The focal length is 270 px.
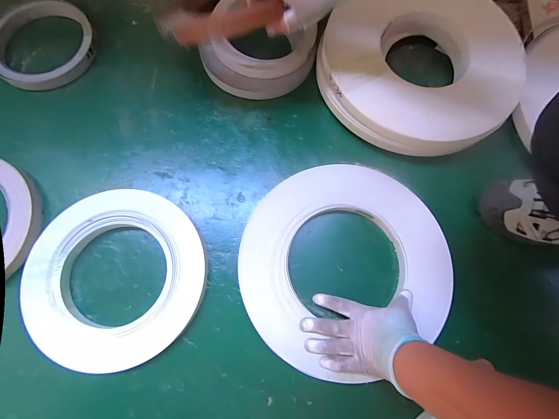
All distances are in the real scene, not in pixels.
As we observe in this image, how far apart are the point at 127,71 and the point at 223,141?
0.831 ft

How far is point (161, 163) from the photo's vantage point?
0.522 metres

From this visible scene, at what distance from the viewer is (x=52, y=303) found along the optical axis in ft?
1.382

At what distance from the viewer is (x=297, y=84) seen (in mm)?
558

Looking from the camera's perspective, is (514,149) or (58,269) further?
(514,149)

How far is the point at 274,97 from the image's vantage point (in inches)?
21.89

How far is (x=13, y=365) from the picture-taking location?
0.427 meters

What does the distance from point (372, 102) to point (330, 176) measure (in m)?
0.149

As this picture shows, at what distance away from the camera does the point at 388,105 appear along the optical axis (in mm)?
481

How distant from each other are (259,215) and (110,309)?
11.35 inches

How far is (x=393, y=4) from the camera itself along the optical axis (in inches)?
20.06

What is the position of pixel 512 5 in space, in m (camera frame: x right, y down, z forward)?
(0.549, -0.481, 0.645)

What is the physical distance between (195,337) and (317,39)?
0.586m

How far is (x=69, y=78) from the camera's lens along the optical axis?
0.556 m

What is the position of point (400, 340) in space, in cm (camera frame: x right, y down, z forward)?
(14.4, 15.6, 32.6)

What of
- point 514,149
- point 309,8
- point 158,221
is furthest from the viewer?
point 514,149

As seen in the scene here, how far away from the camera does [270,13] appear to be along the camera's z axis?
0.408 metres

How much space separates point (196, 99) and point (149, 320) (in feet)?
1.364

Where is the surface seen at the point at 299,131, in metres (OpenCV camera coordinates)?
(0.039, -0.154, 0.537)

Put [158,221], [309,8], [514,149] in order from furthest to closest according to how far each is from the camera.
[514,149] > [158,221] > [309,8]

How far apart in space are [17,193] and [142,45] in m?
0.376
